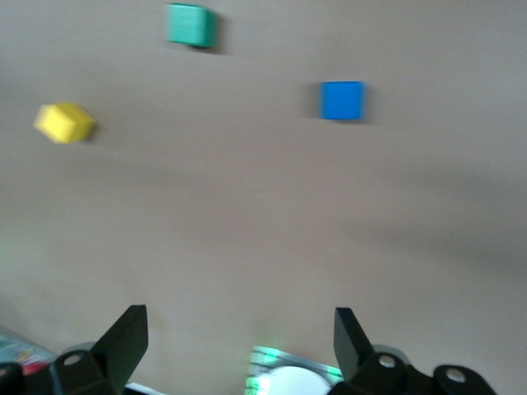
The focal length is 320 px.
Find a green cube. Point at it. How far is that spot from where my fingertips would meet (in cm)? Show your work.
Where the fingertips would meet: pixel (244, 314), depth ≈ 16.4 cm
Green cube: pixel (191, 24), depth ≈ 43.5 cm
Ahead = object depth − fingertip depth = 43.5 − 16.4 = 27.1 cm
Right of the fingertips ≈ -9.1 cm
Down from the fingertips ≈ -30.0 cm
Distance = √(ahead² + right² + down²) = √(27.1² + (-9.1)² + (-30.0)²) = 41.4 cm
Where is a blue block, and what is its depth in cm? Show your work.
Pixel: (342, 96)
Edges: (321, 100), (363, 100)
Size in the image = 363 − 321 = 42 px
Real size ≈ 5.6 cm
Distance from the camera = focal length × real size / size in the image = 320 × 5.6 / 42 = 42.7 cm
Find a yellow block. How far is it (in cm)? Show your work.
Pixel: (64, 123)
Edges: (50, 138), (77, 105)
Size in the image = √((77 − 50)² + (138 − 105)²) = 43 px
Real size ≈ 7.3 cm
Distance from the camera = focal length × real size / size in the image = 320 × 7.3 / 43 = 54.3 cm
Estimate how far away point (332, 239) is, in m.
0.559
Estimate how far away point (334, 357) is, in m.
0.654
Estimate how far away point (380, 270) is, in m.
0.560
